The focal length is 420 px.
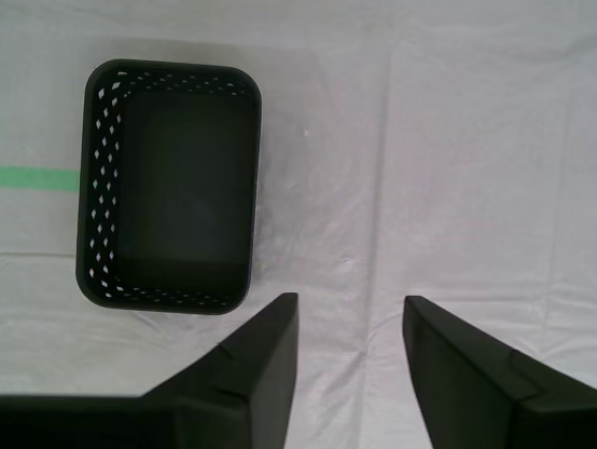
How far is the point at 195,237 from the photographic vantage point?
38.5cm

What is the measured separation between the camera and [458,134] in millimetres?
381

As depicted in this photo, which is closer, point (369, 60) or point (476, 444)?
point (476, 444)

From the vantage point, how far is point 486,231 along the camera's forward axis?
382 millimetres

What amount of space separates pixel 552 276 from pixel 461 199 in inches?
4.48

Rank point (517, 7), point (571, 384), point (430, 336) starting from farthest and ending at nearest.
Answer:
point (517, 7)
point (430, 336)
point (571, 384)

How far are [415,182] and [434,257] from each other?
71mm

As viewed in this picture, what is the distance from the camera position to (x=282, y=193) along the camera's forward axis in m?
0.385

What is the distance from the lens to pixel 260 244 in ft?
1.267

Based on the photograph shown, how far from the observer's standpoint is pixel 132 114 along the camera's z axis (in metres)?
0.384

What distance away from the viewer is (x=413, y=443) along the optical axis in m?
0.388

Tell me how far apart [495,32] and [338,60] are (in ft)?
0.476

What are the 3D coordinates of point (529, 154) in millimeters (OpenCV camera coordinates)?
(214, -64, 380)

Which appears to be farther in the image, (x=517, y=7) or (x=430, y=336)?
(x=517, y=7)

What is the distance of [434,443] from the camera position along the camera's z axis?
82mm

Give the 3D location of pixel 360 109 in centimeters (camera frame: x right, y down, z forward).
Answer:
(5.7, -10.4, 38.2)

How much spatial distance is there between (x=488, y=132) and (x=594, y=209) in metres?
0.125

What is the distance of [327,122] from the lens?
0.383 meters

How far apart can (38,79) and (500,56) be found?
41.8 centimetres

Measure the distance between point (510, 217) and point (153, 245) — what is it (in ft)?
1.079

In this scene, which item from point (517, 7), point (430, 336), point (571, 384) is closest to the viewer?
point (571, 384)

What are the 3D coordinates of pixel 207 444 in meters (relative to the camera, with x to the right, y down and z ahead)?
(-0.009, 0.023, 0.043)
